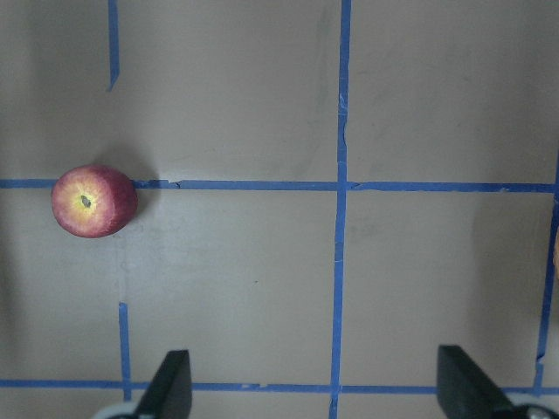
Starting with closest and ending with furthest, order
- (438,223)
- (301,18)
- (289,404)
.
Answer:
(301,18) < (438,223) < (289,404)

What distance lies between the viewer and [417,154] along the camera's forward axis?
437 mm

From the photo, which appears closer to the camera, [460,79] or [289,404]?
[460,79]

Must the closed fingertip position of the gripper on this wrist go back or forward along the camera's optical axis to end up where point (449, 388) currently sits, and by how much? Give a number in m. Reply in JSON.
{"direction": "back", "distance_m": 0.027}

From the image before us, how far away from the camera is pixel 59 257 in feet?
1.501

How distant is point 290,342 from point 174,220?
0.192 meters

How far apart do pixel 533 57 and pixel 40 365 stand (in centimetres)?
64.7

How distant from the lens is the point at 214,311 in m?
0.464

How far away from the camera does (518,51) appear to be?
0.421 m

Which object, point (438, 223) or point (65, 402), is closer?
point (438, 223)

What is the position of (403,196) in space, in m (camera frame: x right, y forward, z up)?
(0.134, 0.444, 0.014)

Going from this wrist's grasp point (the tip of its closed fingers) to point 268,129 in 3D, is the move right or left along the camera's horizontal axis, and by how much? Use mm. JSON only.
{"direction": "left", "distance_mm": 25}

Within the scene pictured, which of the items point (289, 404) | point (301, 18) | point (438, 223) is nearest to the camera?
point (301, 18)

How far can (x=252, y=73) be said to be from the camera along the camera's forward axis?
0.427m

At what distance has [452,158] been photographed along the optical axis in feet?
1.434

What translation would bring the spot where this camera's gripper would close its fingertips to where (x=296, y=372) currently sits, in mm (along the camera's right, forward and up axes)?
(6, 313, -132)

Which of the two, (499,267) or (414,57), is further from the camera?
(499,267)

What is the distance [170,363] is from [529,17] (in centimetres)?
47.7

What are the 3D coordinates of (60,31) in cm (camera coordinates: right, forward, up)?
(-23.0, 42.2, 18.6)

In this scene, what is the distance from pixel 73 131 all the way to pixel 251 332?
0.970ft

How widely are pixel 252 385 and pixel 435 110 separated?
371mm

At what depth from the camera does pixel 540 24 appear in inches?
16.42

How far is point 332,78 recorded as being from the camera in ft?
1.400

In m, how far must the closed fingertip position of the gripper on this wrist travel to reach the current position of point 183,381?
0.050

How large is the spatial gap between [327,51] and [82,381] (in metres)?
0.467

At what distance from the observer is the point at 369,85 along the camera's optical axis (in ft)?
1.402

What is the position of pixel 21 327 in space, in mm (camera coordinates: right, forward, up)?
(-302, 469, -137)
